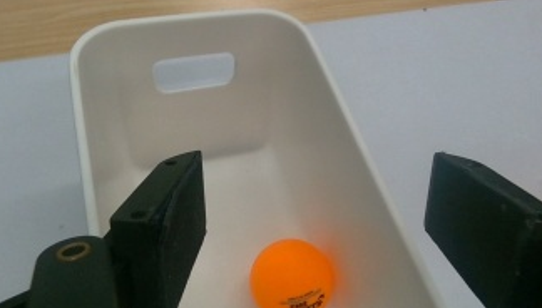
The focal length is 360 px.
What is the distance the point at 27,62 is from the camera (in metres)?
0.26

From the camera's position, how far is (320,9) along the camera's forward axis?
36.8 centimetres

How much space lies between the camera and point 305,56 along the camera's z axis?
167 millimetres

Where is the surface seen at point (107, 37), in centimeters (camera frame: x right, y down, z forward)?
(-6.7, -4.8, 15.4)

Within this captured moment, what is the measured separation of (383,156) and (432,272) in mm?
83

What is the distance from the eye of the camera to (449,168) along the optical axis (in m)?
0.09

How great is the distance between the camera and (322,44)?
30.9 centimetres

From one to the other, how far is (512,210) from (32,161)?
24.6 centimetres

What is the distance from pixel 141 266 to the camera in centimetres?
7.1

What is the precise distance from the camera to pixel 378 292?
14.0cm

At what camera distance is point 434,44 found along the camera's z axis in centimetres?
32.5

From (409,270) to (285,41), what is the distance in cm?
11.6

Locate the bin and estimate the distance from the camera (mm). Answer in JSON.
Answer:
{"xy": [176, 29], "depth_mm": 163}

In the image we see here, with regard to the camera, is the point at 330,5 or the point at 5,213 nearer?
the point at 5,213

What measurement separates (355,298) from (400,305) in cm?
3.8

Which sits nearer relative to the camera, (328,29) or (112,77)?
(112,77)

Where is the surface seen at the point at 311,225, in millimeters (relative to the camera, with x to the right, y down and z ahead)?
(23, 40, 201)

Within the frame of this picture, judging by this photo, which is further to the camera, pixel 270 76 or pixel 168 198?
pixel 270 76
